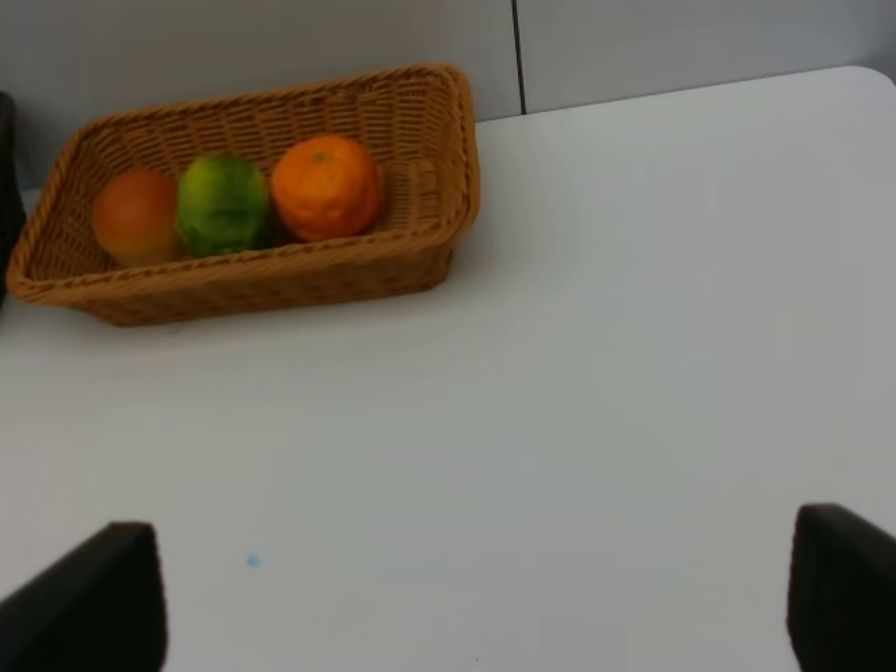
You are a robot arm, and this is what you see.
> Tell me how far the end effector's fingertips are from the tan basket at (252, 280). I need it in inches. Answer in JSON.
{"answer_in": 16.2}
